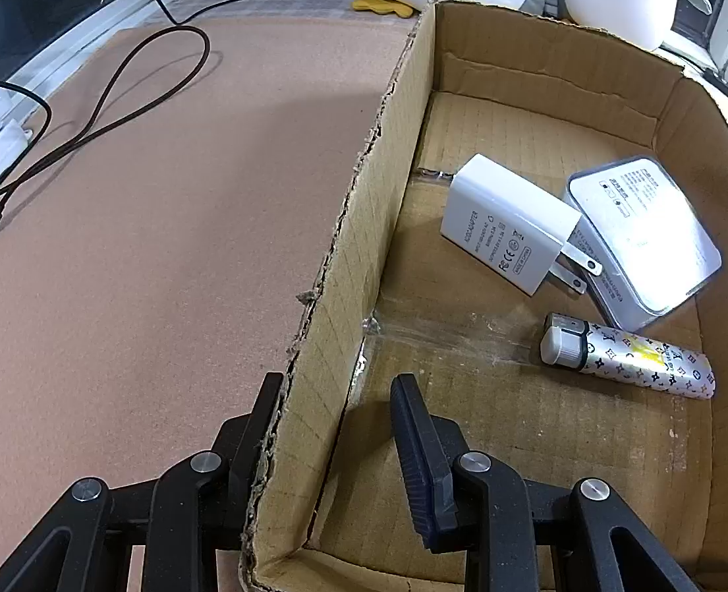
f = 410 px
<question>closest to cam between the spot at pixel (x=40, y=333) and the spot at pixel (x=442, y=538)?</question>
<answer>Of the spot at pixel (x=40, y=333) and the spot at pixel (x=442, y=538), the one in front from the camera's view is the spot at pixel (x=442, y=538).</answer>
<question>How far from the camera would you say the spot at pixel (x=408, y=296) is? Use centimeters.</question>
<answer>Along the camera's viewing axis, the spot at pixel (x=408, y=296) is 15.3cm out.</answer>
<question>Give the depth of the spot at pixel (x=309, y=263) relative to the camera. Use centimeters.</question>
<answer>Along the camera's viewing axis, the spot at pixel (x=309, y=263) is 16.5cm out.</answer>
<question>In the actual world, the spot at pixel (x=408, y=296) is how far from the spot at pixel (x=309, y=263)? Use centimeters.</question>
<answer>The estimated distance from the spot at pixel (x=309, y=263) to the spot at pixel (x=408, y=296) is 4.3cm.</answer>
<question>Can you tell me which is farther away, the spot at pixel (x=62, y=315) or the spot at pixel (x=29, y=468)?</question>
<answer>Checking the spot at pixel (x=62, y=315) against the spot at pixel (x=29, y=468), the farther from the camera turns out to be the spot at pixel (x=62, y=315).</answer>
